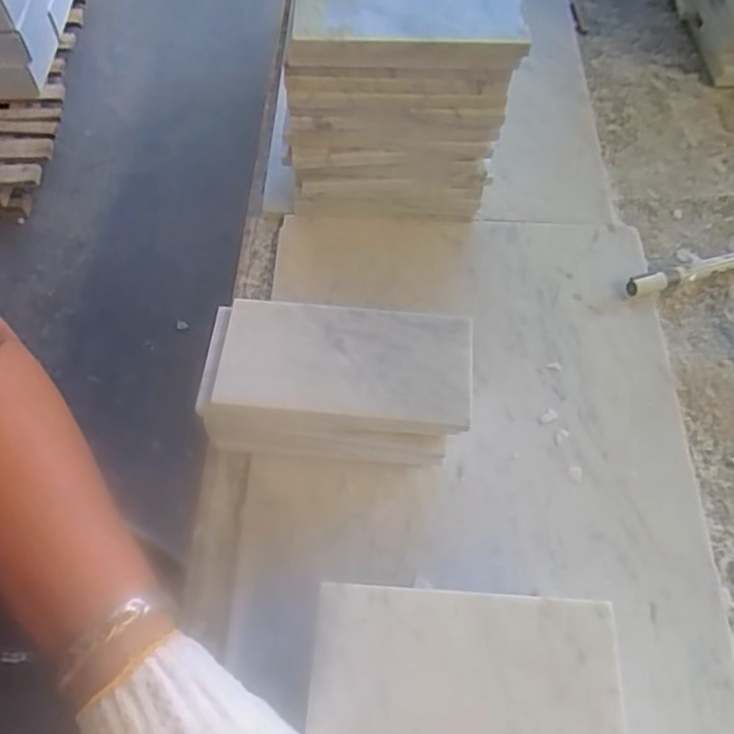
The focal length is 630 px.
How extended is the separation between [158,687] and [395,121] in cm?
37.0

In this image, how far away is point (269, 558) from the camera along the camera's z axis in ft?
1.328

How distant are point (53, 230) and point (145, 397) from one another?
0.436 m

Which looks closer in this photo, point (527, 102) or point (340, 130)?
point (340, 130)

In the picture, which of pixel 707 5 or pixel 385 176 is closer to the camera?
pixel 385 176

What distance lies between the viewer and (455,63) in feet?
1.351

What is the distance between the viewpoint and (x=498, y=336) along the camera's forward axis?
0.482 meters

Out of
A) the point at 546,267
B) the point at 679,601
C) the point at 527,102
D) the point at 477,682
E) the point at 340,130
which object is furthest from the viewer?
the point at 527,102

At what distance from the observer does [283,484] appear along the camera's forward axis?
0.421 metres

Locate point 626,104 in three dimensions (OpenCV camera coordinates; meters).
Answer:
(0.254, -0.258, 0.632)

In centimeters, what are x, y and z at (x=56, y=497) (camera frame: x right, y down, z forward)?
(-14.4, 6.0, 29.2)

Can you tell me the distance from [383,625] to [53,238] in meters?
1.329

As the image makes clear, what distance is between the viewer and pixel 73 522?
0.942 ft

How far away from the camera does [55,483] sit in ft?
0.967

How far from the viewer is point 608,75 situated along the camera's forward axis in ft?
2.135

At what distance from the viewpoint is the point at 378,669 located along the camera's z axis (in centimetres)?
31.1

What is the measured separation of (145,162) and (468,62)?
1.232m

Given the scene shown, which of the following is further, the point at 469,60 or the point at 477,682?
the point at 469,60

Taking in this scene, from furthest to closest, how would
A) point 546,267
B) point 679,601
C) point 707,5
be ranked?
1. point 707,5
2. point 546,267
3. point 679,601

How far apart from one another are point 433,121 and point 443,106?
1.2 centimetres

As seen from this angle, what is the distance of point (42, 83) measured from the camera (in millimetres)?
1358

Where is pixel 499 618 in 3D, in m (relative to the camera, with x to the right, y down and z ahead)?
(0.068, 0.129, 0.322)

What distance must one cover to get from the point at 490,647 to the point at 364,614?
66mm
